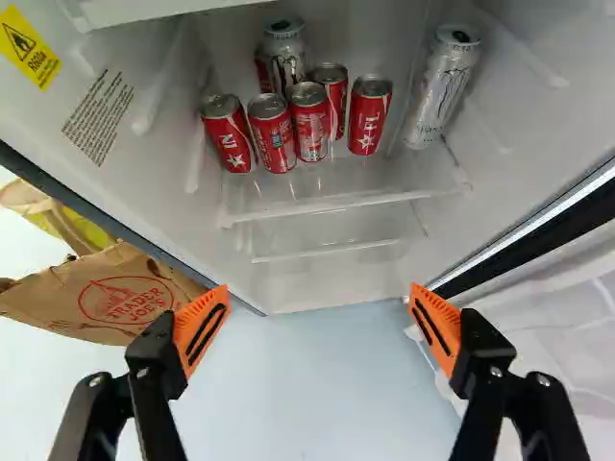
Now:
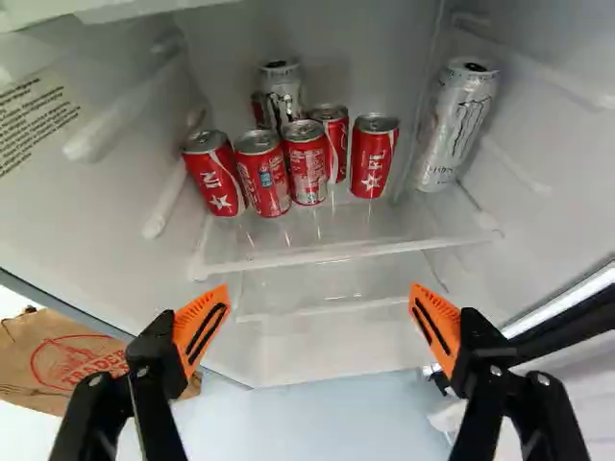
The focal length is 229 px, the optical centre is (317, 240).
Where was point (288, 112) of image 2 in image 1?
[293, 74]
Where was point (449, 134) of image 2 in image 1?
[435, 98]
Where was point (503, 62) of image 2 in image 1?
[488, 29]
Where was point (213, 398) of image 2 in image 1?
[234, 323]
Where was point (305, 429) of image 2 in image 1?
[309, 343]
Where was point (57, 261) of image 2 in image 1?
[146, 211]
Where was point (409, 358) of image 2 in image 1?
[393, 290]
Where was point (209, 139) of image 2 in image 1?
[224, 104]
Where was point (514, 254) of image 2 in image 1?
[478, 204]
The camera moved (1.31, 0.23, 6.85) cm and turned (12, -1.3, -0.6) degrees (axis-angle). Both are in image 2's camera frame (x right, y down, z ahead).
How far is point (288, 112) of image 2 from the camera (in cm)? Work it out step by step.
Same point in image 1: (293, 74)
Lens distortion: small
Without the rotation = (293, 74) rotated by (-12, 1.3, 0.6) degrees = (302, 138)
Shift in y = 138 − 112 = 26 px
Pixels from centre = 138 − 240 = -102 px
Depth = (focal length × move down − pixels from centre × move ahead) ÷ shift = (229 × 0.23 − (-102) × 6.85) ÷ 26 = (52.67 − (-698.7)) ÷ 26 = 751.37 ÷ 26 = 28.9 cm
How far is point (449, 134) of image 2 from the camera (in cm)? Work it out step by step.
Same point in image 1: (435, 98)
Lens distortion: small
Without the rotation = (435, 98) rotated by (-12, 1.3, 0.6) degrees = (431, 157)
Shift in y = 157 − 134 = 23 px
Pixels from centre = 157 − 240 = -83 px
Depth = (focal length × move down − pixels from centre × move ahead) ÷ shift = (229 × 0.23 − (-83) × 6.85) ÷ 23 = (52.67 − (-568.55)) ÷ 23 = 621.22 ÷ 23 = 27.0 cm
